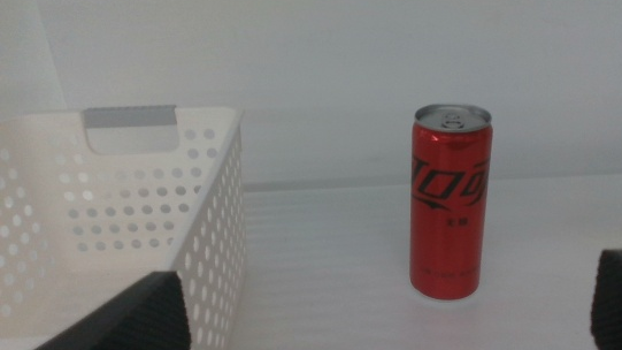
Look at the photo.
the red can maximum length	148mm
the red can width across	53mm
depth order the dustbin vs the red can - farther	the dustbin
